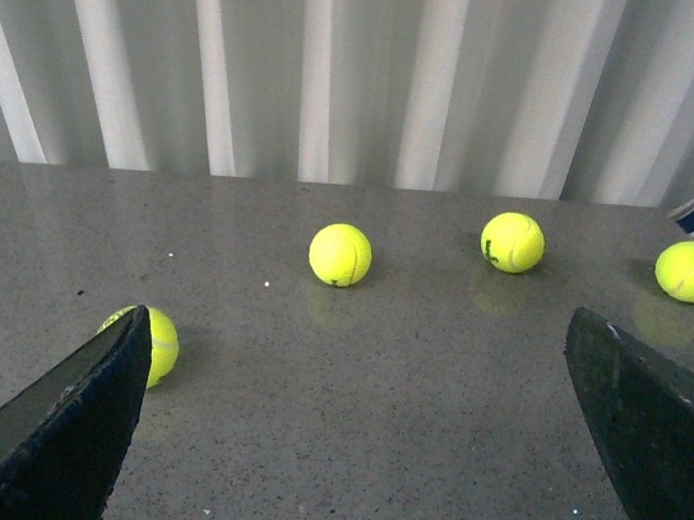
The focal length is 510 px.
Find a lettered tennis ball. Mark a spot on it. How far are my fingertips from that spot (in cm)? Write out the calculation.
Where the fingertips would meet: pixel (352, 328), depth ~ 10.2 cm
Lettered tennis ball: pixel (510, 236), depth ~ 57.1 cm
Forward = object depth - fingertip depth = 57.1 - 10.2 = 46.9 cm
Right of the fingertips ~ 21.9 cm
Down from the fingertips ~ -0.5 cm
Distance = sqrt(forward**2 + right**2 + down**2) = sqrt(46.9**2 + 21.9**2 + (-0.5)**2) = 51.8 cm
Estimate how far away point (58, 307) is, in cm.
51.0
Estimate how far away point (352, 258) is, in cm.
53.0
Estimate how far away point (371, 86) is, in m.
0.697
